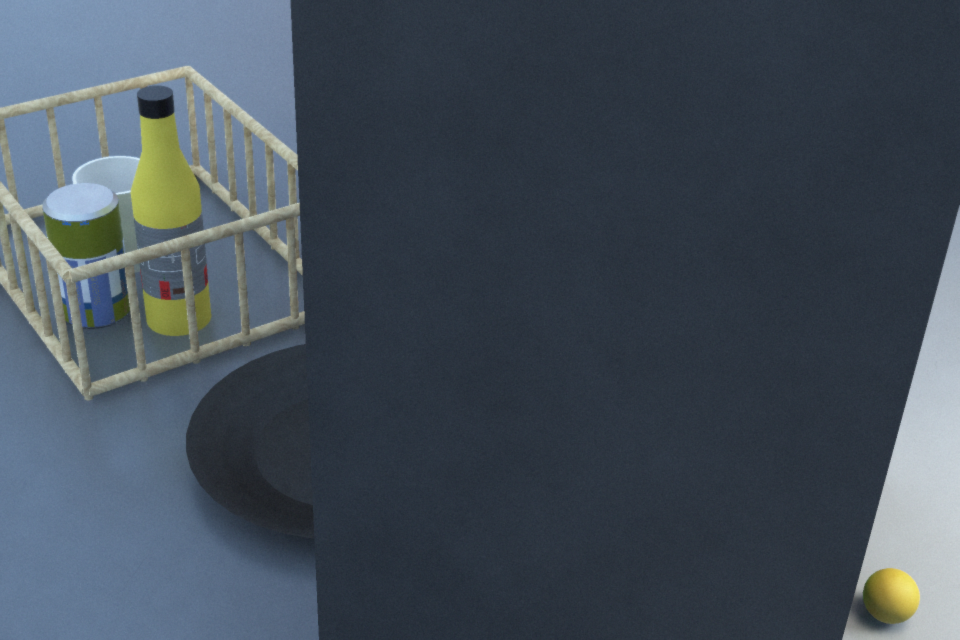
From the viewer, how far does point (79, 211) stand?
3.933ft

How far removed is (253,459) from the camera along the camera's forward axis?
3.646ft

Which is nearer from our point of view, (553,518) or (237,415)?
(553,518)

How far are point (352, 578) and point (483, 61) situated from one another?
1.066 ft

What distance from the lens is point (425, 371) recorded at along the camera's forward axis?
0.65m

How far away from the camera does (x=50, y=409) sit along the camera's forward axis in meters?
1.16

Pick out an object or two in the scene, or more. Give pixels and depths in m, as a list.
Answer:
- bottle (167,217): 1.187 m
- ball (891,596): 0.970 m

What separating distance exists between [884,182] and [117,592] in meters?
0.68

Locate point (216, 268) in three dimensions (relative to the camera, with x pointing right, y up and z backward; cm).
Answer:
(-26.3, 5.1, -135.6)

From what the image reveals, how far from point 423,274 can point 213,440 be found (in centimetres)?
54.3

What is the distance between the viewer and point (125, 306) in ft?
4.17

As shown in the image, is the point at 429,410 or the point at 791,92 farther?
the point at 429,410

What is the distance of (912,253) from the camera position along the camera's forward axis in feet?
1.72

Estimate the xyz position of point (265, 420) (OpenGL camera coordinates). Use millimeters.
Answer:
(-182, -85, -1153)

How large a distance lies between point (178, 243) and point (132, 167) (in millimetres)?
244

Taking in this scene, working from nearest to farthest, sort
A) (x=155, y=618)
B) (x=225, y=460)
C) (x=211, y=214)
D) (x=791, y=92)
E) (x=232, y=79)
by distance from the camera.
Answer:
(x=791, y=92)
(x=155, y=618)
(x=225, y=460)
(x=211, y=214)
(x=232, y=79)

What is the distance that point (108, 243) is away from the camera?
48.04 inches

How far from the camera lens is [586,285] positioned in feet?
1.93
